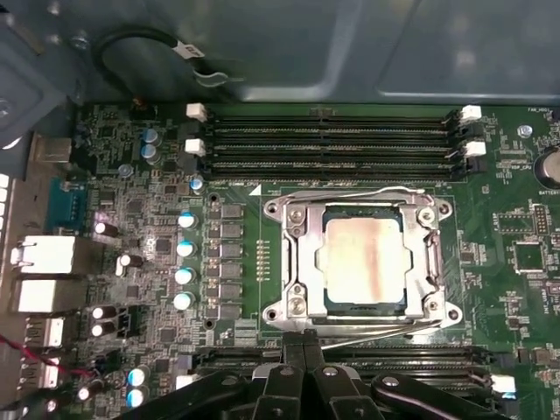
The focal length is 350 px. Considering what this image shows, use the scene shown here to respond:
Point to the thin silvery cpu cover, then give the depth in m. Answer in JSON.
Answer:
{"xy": [305, 262], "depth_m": 0.178}

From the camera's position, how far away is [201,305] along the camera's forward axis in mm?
179

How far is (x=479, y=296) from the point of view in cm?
18.2

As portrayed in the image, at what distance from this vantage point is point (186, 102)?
201mm

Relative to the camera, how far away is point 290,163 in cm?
19.4

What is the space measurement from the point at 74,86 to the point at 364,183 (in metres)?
0.149

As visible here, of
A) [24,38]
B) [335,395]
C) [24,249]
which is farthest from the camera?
[24,249]

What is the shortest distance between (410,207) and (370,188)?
2.3 cm

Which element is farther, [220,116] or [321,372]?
[220,116]

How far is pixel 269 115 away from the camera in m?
0.194

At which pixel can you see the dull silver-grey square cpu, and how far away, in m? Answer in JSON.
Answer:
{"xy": [362, 261], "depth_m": 0.176}

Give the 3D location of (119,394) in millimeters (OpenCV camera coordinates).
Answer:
(-79, 90, 170)

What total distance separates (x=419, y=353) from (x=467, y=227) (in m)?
0.072

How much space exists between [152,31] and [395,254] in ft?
0.501

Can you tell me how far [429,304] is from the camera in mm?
173

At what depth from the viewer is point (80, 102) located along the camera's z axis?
160 mm

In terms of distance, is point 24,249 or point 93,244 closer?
point 24,249

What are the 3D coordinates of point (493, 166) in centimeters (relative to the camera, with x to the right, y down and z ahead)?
(12.2, -2.7, 19.5)

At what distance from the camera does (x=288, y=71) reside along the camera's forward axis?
17.9 centimetres
